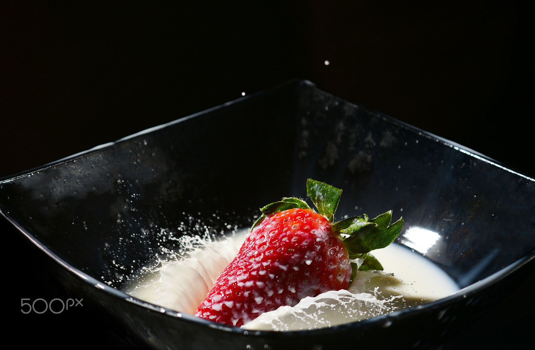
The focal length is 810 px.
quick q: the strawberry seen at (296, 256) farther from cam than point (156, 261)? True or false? False
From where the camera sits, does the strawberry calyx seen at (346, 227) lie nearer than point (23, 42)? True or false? True
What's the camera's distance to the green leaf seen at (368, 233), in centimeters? About 17.8 cm
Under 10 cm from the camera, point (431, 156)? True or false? False
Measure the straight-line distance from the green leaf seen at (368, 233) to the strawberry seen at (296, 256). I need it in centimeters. About 1.7 cm
